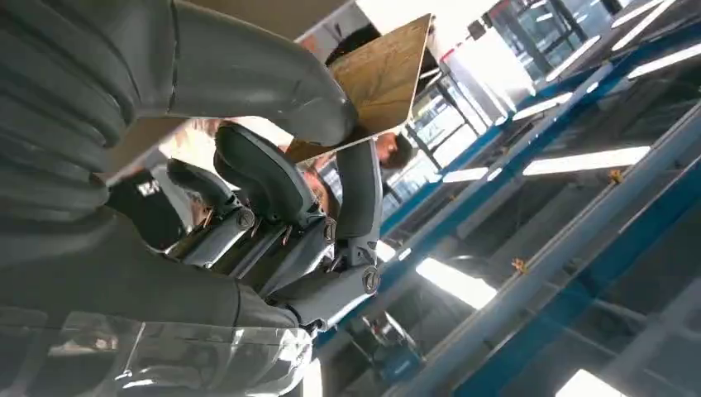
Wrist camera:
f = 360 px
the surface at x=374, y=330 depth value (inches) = 88
